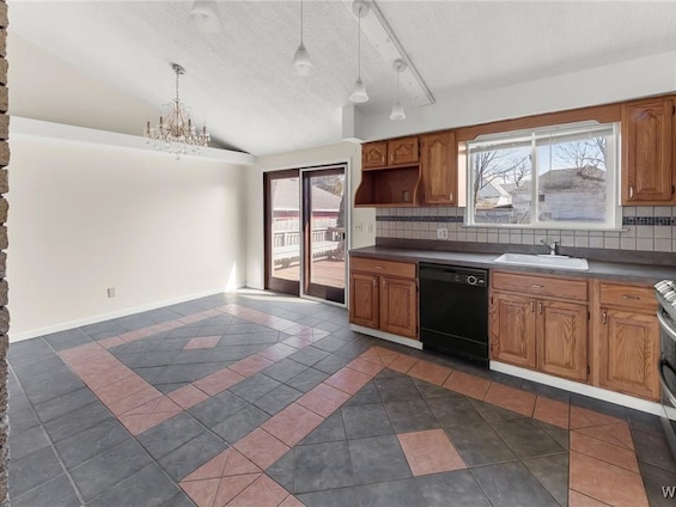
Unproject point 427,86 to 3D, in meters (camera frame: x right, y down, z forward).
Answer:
(0.85, -1.57, 3.24)

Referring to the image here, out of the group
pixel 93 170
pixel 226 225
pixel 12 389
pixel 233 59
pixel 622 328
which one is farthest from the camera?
pixel 226 225

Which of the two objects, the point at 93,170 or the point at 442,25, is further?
the point at 93,170

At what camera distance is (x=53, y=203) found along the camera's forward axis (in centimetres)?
400

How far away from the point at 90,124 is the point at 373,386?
4446 mm

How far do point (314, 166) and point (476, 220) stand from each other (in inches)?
102

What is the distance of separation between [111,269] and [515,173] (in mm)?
4890

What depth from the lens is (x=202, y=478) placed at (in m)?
1.83

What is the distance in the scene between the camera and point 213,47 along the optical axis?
329cm

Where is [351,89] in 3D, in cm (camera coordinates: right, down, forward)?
(14, -168, 354)

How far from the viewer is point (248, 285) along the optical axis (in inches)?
249

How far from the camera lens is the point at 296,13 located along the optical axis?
2.70 metres

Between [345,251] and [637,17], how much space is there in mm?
3657

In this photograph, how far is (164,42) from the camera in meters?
3.39

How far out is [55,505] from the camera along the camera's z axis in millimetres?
1682

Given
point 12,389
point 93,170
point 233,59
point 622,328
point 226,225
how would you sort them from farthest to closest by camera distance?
point 226,225
point 93,170
point 233,59
point 12,389
point 622,328

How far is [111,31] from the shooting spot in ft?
11.3

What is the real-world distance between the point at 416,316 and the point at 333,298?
1972 mm

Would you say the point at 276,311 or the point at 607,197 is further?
the point at 276,311

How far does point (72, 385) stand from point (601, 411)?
3925 mm

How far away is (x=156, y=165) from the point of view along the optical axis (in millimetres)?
4887

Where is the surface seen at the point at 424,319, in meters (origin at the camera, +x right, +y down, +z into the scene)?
(0.83, 0.64, 3.29)

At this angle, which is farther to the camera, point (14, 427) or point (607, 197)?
point (607, 197)
